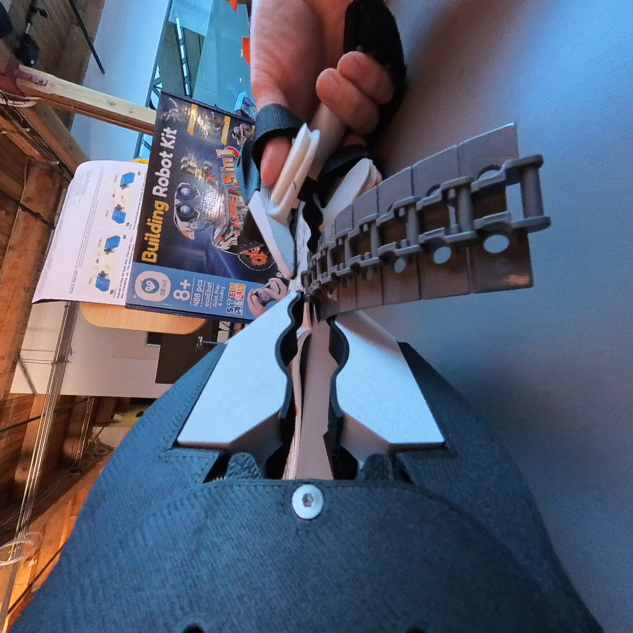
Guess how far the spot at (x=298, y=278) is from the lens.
33.8cm
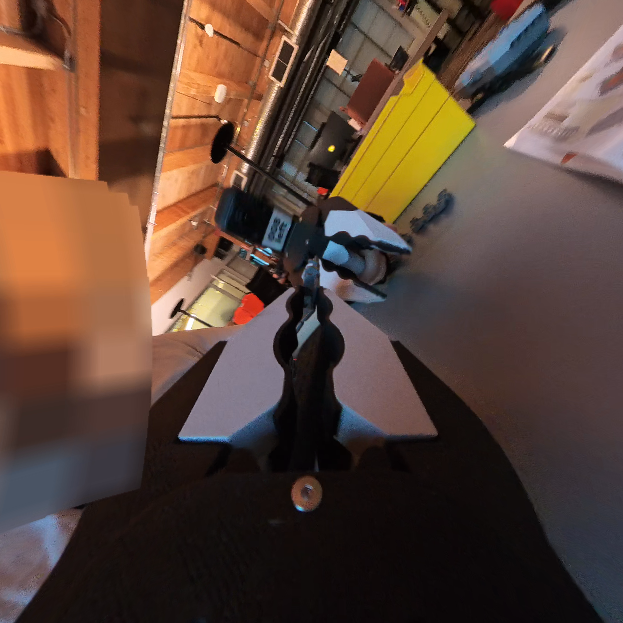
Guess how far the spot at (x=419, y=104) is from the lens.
32.0cm
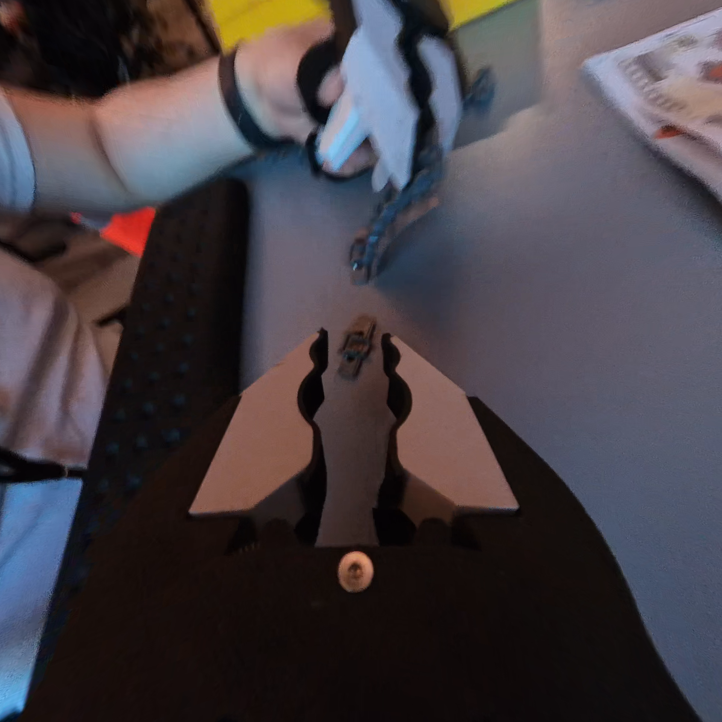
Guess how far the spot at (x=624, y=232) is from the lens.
16.2cm
